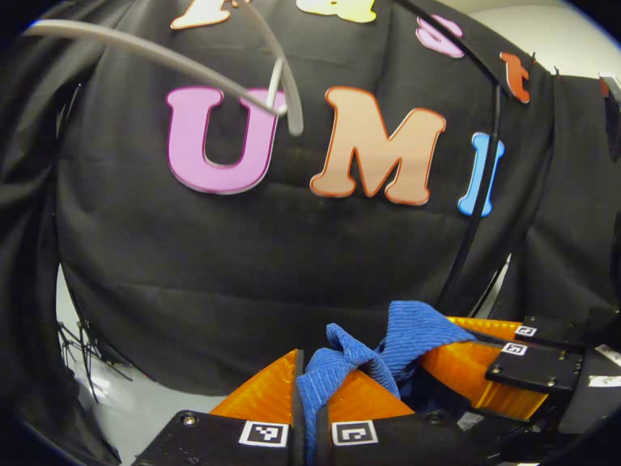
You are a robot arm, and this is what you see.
Input: Find the depth of the point at [120, 203].
Output: 21.0 inches
Input: The blue cloth at [359, 361] and the point at [249, 233]: distance?
Output: 20.1 inches
Input: Give me the depth of the point at [146, 71].
Output: 17.0 inches
